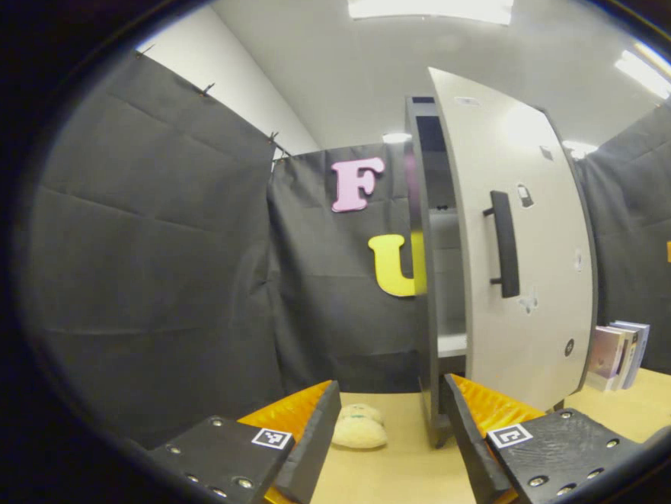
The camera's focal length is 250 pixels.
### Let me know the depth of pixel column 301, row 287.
1123mm

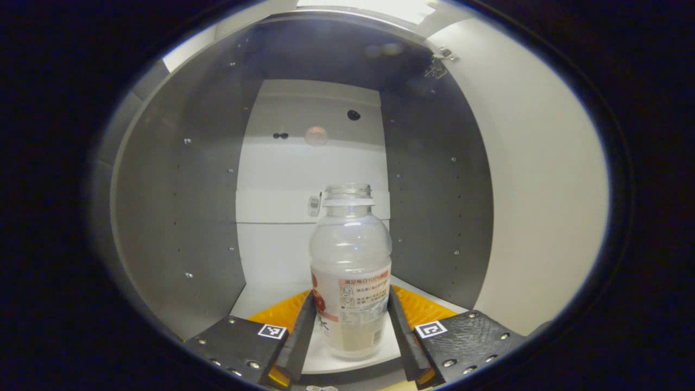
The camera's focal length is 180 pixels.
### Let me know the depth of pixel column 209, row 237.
183mm

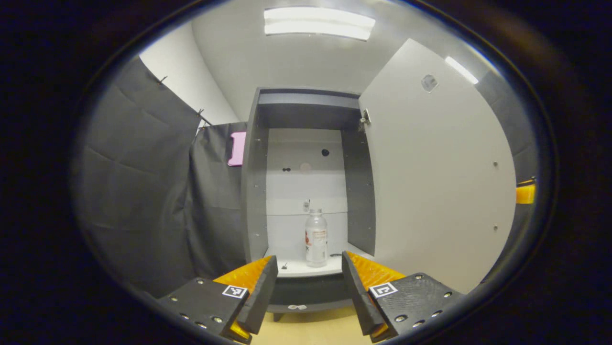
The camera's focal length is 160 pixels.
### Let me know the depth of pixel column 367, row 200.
463mm

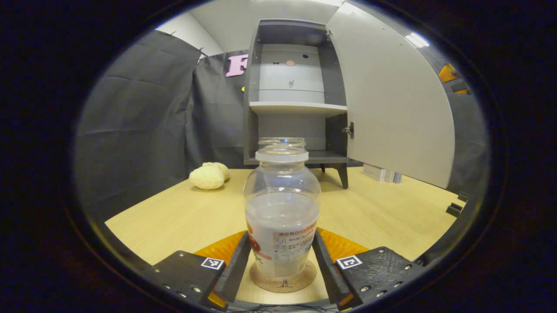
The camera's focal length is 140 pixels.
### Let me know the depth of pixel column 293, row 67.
644mm

